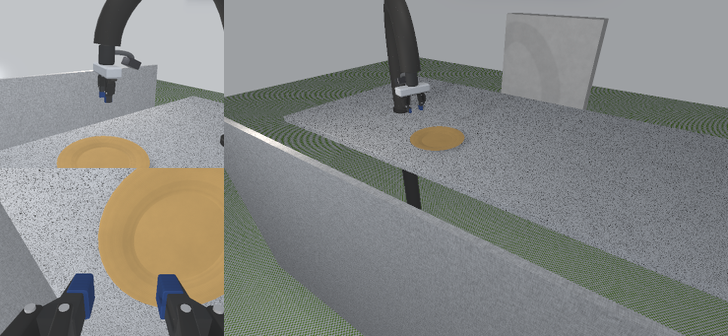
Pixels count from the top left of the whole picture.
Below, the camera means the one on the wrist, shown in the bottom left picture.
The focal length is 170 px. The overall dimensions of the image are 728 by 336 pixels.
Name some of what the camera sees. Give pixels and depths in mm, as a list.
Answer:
- plate [185, 225]: 232 mm

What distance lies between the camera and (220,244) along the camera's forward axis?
239mm

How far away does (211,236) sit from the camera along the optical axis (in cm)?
23.5

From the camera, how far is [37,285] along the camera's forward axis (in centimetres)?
73.1

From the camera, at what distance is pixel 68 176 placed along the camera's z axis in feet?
0.727

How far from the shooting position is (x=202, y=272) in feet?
0.864

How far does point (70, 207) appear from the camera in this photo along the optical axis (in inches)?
9.45

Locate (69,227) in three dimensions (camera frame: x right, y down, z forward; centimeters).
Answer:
(-5.7, -3.6, 25.4)

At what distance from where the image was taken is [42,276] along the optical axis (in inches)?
30.45

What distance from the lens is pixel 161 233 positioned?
0.241 metres

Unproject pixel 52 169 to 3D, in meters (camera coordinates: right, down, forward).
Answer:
(-0.072, -0.104, 0.220)
